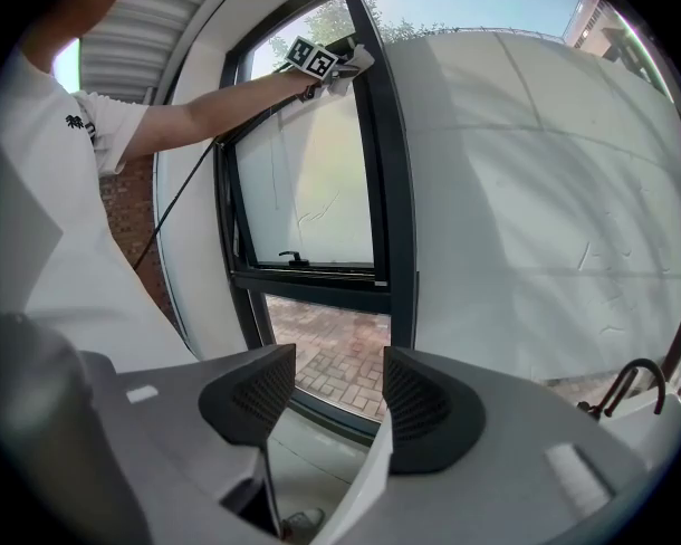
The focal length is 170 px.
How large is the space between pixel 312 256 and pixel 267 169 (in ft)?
1.505

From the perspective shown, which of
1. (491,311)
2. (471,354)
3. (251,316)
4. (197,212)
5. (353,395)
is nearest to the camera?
(491,311)

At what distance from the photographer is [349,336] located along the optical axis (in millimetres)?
1730

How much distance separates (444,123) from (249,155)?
0.858 meters

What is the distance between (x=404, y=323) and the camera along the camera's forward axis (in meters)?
0.417

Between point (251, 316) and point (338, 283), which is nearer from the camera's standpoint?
point (338, 283)

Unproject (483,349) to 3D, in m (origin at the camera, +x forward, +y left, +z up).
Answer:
(0.417, -0.456, -0.249)

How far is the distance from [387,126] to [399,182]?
0.462 ft

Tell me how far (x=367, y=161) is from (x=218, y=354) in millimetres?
1123

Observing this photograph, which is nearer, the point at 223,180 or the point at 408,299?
the point at 408,299

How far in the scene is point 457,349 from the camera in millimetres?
461

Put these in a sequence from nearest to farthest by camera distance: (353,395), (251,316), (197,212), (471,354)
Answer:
1. (471,354)
2. (197,212)
3. (251,316)
4. (353,395)

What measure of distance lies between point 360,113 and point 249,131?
25.18 inches

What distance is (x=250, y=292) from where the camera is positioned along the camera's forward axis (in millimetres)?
918

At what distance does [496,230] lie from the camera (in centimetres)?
33.9

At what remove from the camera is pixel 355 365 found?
1.366m

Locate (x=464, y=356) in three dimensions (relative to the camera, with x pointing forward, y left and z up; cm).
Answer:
(45.3, -41.1, -28.4)

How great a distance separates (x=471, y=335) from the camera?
42.9cm

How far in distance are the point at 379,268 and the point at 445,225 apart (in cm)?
21.8

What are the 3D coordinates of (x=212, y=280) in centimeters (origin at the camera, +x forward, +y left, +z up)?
(75.9, 66.8, -4.9)

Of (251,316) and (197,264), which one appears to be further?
(251,316)

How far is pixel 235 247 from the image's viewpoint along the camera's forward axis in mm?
794

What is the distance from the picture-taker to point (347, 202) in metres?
0.538
